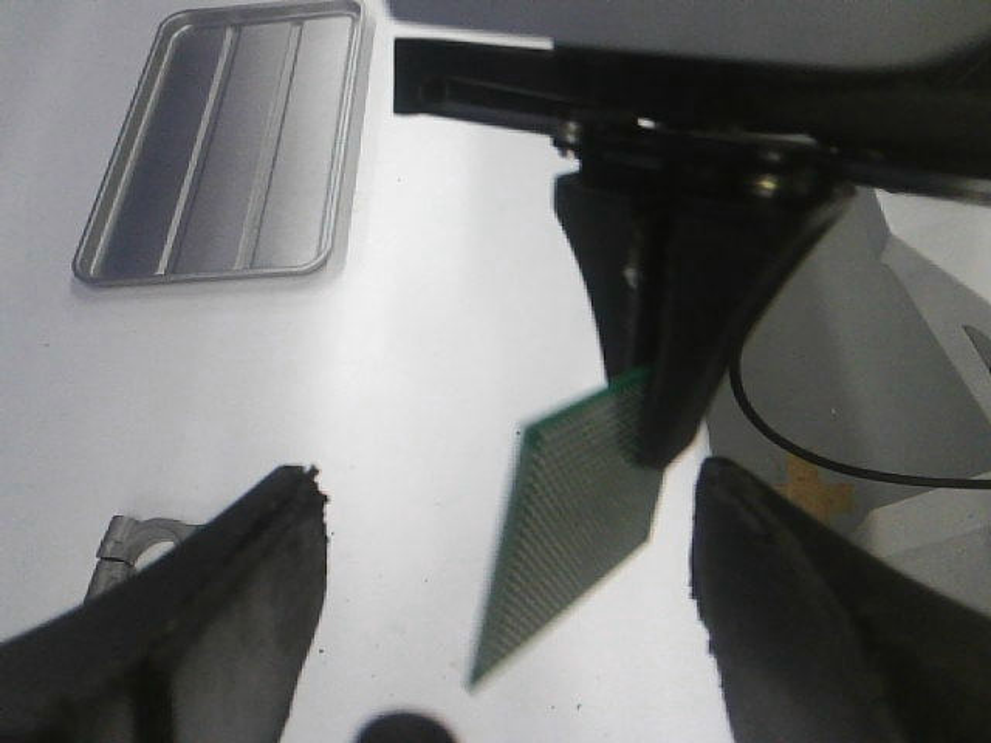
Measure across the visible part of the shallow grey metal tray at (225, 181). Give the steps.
Real size ≈ 14.8 cm
Edge pixels: (118, 145), (355, 139)
Size in pixels = √((355 − 118)² + (145 − 139)²) = 237 px
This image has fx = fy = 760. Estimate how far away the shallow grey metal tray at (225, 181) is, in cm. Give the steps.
Depth = focal length × real size / size in pixels = 760 × 14.8 / 237 = 47.5 cm
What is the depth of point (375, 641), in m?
0.31
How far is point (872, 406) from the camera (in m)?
1.14
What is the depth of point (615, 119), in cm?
15.3
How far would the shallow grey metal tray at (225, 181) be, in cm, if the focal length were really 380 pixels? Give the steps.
Depth = focal length × real size / size in pixels = 380 × 14.8 / 237 = 23.7 cm
